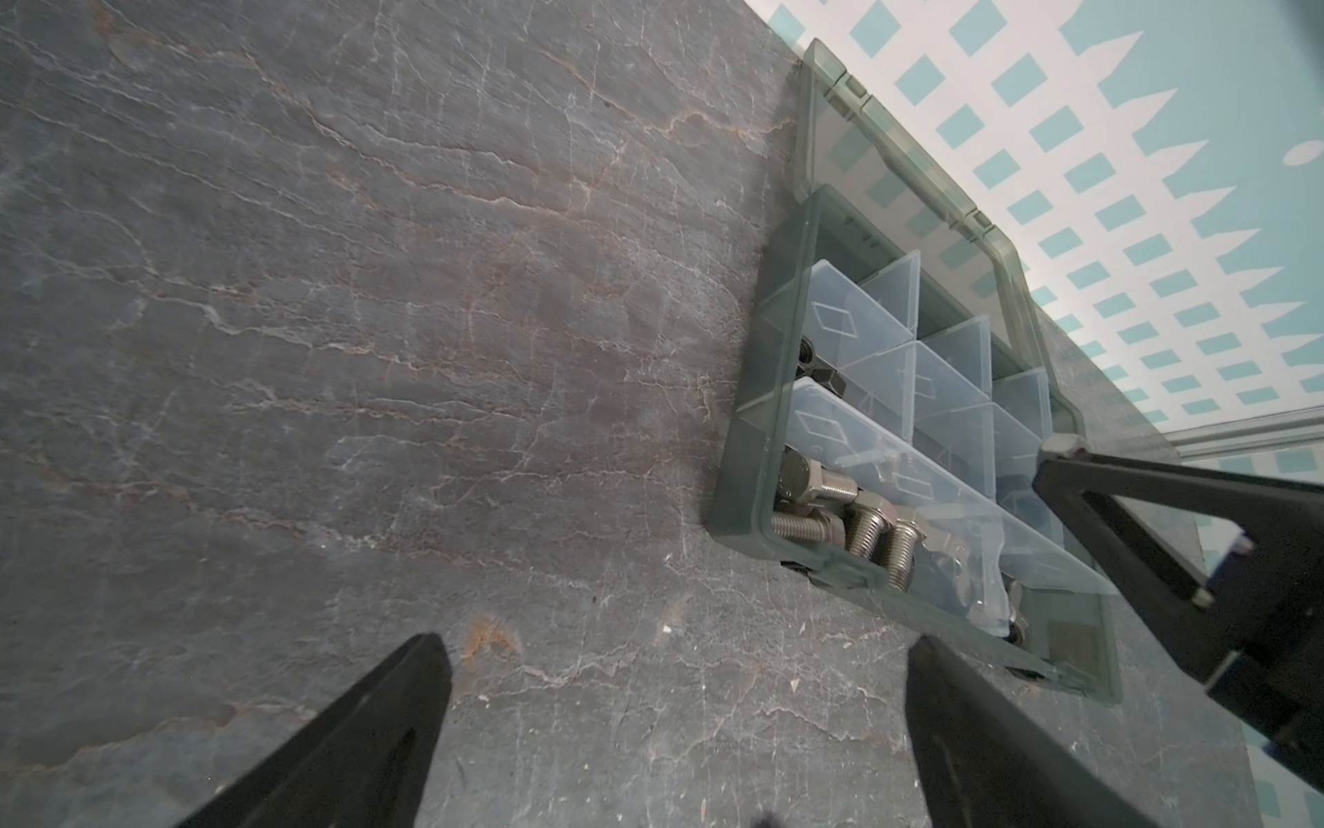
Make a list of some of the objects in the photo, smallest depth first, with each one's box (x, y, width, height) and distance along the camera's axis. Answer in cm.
silver metal bolt: [772, 509, 74, 38]; 23.3 cm
silver metal bolt: [778, 449, 81, 55]; 23.3 cm
silver metal bolt: [846, 508, 46, 52]; 25.6 cm
dark metal nut: [809, 367, 38, 30]; 26.2 cm
silver metal bolt: [881, 520, 44, 71]; 26.3 cm

